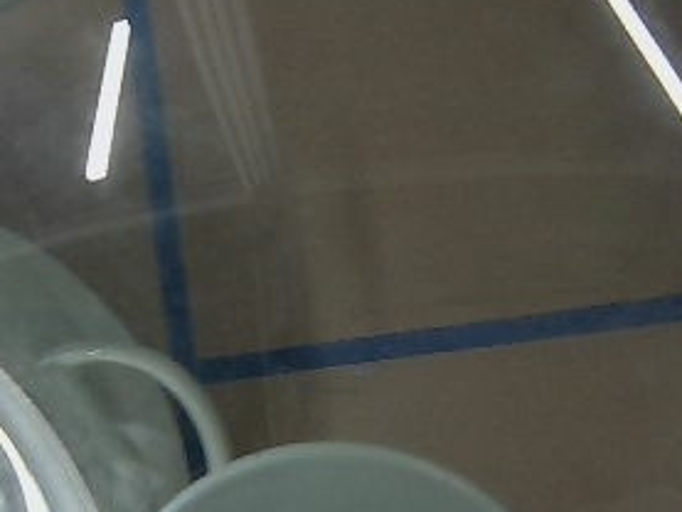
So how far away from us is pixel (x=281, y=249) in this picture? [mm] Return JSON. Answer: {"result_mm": 432}
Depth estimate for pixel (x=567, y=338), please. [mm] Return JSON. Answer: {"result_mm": 438}
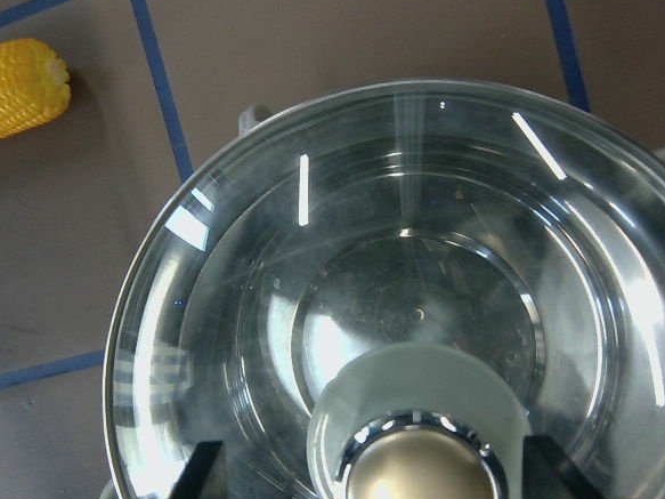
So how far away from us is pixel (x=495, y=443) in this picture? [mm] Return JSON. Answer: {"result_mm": 139}
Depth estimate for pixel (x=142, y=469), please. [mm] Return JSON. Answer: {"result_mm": 213}
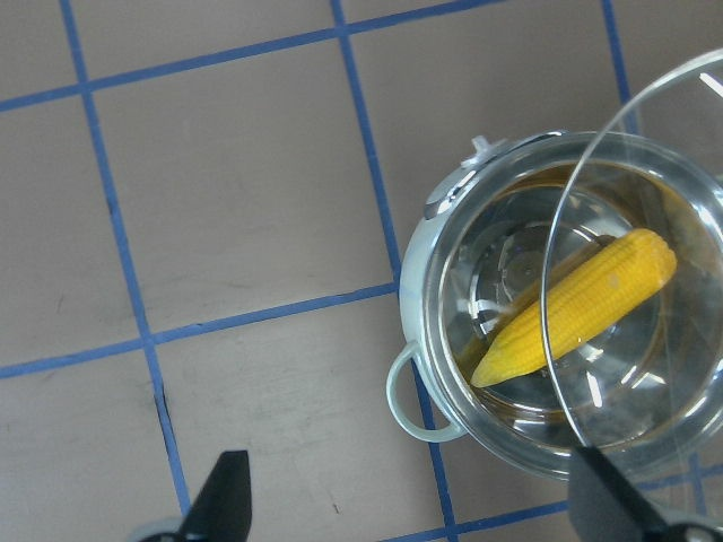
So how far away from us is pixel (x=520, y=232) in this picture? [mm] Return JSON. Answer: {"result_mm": 444}
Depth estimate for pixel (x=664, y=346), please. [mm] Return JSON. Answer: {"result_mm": 425}
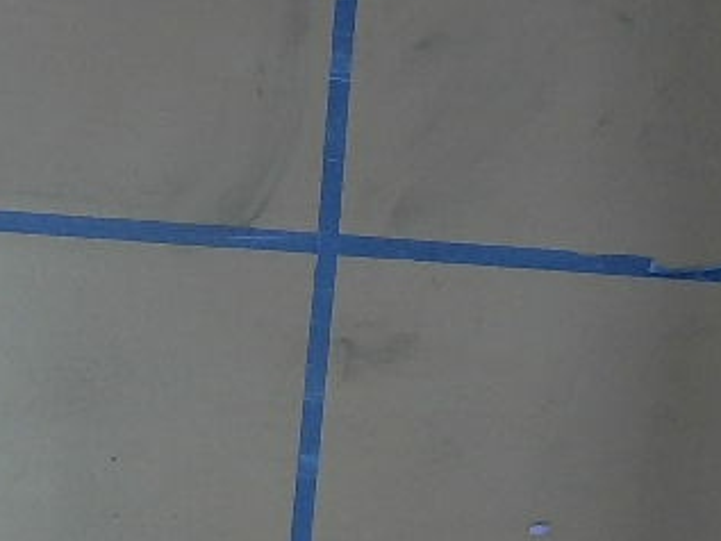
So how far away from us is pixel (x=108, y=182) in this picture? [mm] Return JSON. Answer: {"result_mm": 472}
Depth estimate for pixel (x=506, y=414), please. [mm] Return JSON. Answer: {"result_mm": 513}
